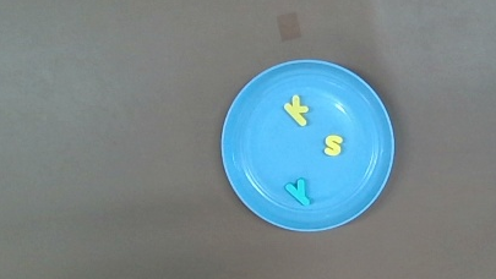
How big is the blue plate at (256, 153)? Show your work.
True span ≈ 19.9 cm
Opposite edges: (221, 145), (394, 145)
Span in pixels = 394 - 221 = 173 px
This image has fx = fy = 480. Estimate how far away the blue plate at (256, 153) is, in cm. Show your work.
Distance = focal length * true span / span in pixels = 480 * 19.9 / 173 = 55.2 cm
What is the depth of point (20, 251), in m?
0.590
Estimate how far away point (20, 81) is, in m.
0.566
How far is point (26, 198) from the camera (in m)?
0.582
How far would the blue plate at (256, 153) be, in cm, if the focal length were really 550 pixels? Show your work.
Distance = focal length * true span / span in pixels = 550 * 19.9 / 173 = 63.3 cm
